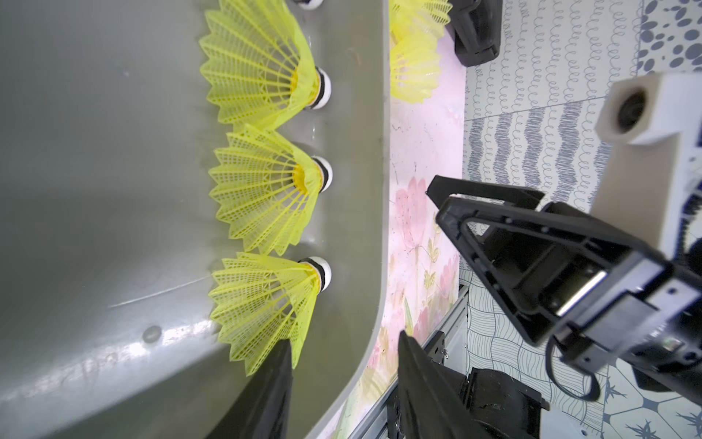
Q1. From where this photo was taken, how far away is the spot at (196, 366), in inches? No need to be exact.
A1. 5

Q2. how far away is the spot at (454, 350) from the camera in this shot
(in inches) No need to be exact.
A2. 21

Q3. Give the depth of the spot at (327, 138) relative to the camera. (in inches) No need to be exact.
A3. 8

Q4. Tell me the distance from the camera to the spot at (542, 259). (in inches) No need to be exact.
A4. 5

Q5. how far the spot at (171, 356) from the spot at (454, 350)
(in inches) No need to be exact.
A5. 22

